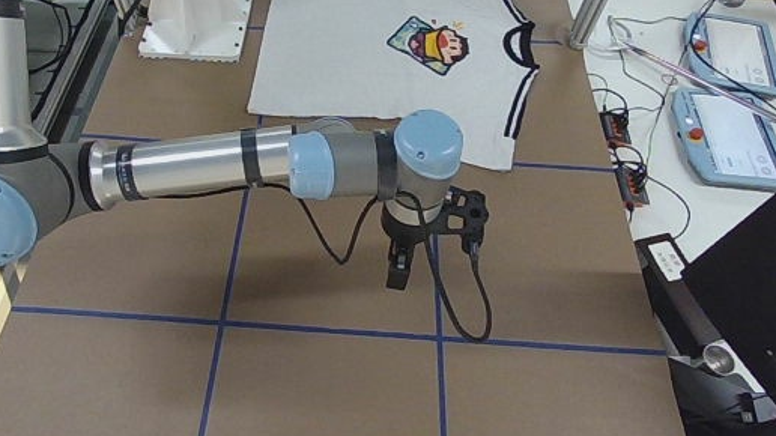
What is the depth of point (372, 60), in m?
1.41
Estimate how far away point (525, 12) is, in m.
1.52
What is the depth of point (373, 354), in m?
0.99
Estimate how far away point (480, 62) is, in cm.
141.1
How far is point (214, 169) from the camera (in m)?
0.73
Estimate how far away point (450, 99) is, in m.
1.34
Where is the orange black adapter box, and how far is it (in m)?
(614, 124), 1.383 m
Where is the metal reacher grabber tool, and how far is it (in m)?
(620, 35), 1.620 m
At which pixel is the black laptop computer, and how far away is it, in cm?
(749, 289), 88.0 cm
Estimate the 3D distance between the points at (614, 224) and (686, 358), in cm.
28.1
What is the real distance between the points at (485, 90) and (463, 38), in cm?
18.7
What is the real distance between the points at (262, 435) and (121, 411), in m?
0.24
